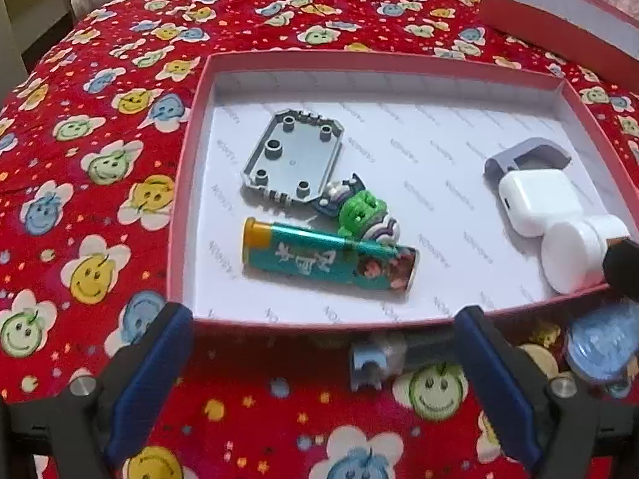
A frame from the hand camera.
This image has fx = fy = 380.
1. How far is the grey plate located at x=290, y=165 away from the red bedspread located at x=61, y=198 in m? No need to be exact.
The distance is about 0.14 meters.
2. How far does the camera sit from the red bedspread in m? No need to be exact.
0.19 meters, roughly.
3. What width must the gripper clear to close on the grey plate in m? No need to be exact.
Probably around 0.05 meters.
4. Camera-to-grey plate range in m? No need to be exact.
I'd say 0.21 meters.
